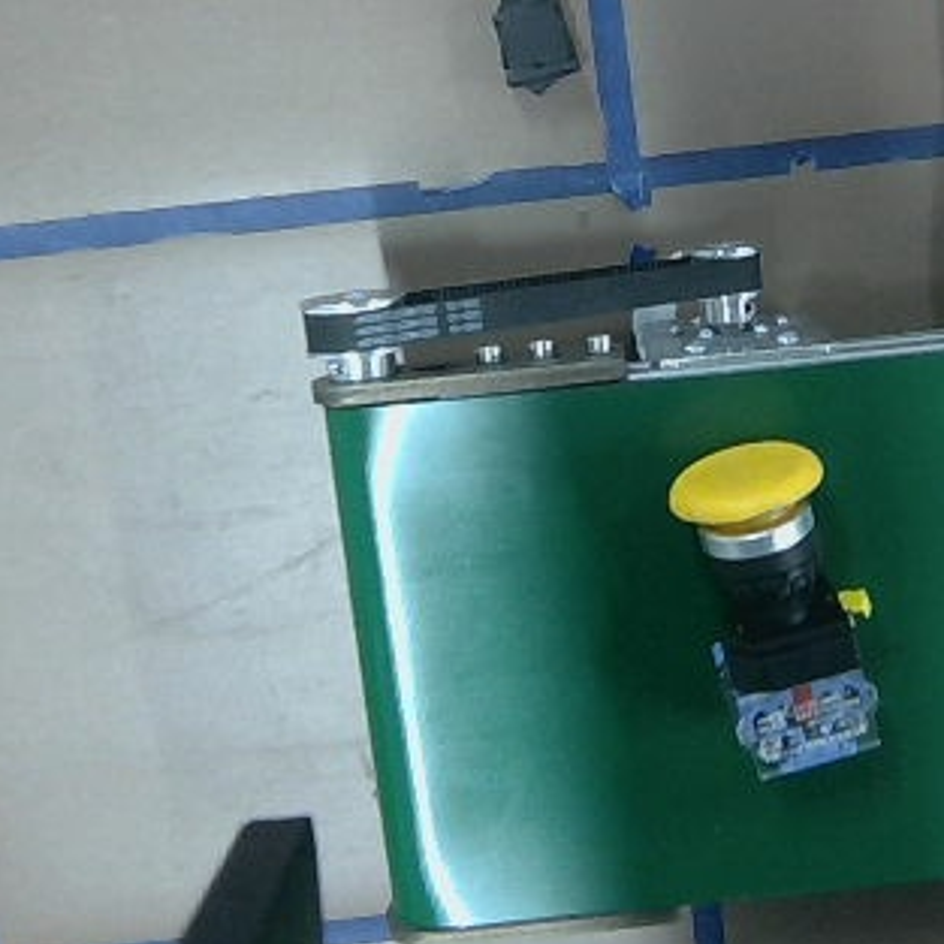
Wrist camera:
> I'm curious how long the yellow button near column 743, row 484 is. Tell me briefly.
Physically, the yellow button near column 743, row 484 is about 4.0 cm in length.
